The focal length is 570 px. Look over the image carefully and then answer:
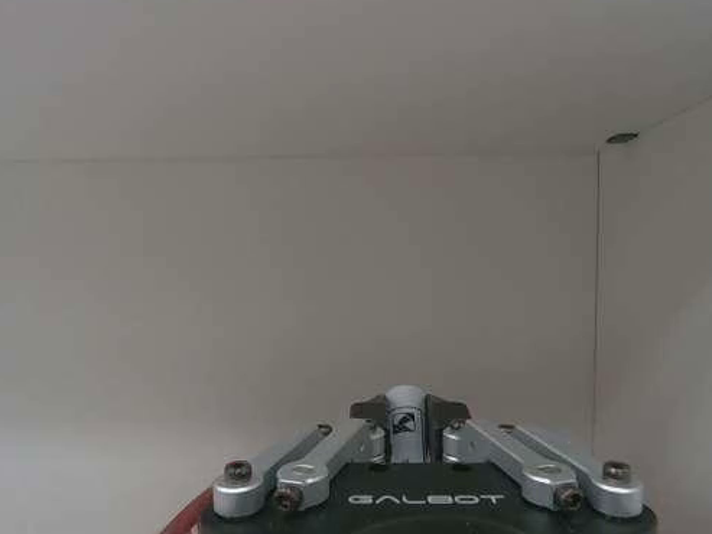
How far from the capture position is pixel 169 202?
343mm

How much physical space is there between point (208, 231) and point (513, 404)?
8.26 inches

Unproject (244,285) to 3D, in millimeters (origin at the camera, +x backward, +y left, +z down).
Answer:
(-342, 67, 11)

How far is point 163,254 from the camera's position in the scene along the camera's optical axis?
34.5 cm

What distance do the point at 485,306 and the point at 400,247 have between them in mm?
61

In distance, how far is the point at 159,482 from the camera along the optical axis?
1.150 ft

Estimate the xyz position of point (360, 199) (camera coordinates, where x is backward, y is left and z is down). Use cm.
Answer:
(-33.5, -0.3, -3.9)

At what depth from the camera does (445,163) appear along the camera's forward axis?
1.082 feet

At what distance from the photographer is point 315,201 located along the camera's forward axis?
0.337 meters

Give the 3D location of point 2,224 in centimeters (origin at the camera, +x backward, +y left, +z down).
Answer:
(-35.1, 21.5, -2.6)

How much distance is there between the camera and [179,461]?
35.0 cm

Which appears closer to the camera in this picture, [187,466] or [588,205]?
[588,205]

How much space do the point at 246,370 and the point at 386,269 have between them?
0.345 ft

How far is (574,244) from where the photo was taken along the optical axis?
32.5 centimetres

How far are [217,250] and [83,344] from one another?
102 millimetres

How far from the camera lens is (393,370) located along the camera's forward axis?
0.338m

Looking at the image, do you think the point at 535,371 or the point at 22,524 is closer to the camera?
the point at 535,371

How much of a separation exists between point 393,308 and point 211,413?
5.09 inches

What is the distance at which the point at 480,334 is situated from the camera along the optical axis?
33.2 cm

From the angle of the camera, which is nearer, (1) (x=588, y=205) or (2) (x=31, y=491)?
(1) (x=588, y=205)

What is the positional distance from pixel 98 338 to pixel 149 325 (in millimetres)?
33
